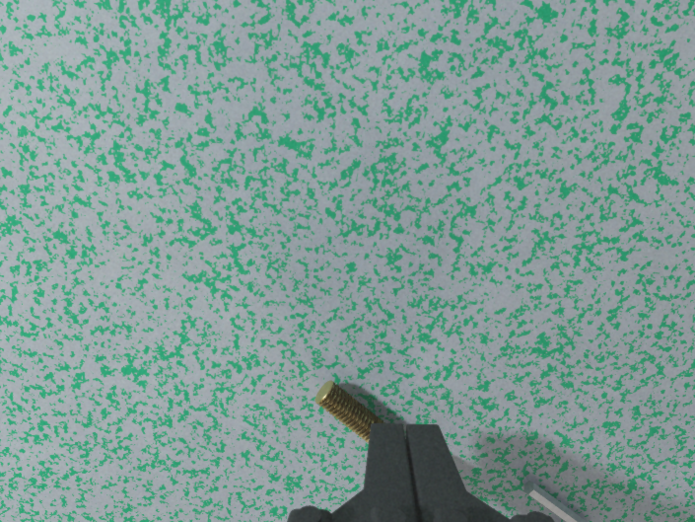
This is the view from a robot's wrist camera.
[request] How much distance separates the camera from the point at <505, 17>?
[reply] 10.7 centimeters
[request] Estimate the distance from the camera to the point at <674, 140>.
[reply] 11.4 centimeters
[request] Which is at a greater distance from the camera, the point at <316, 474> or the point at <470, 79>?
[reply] the point at <316, 474>
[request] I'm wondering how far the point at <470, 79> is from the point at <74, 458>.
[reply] 16.4 centimeters
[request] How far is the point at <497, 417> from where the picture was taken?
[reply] 13.8 centimeters
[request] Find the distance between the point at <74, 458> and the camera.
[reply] 14.5 centimeters
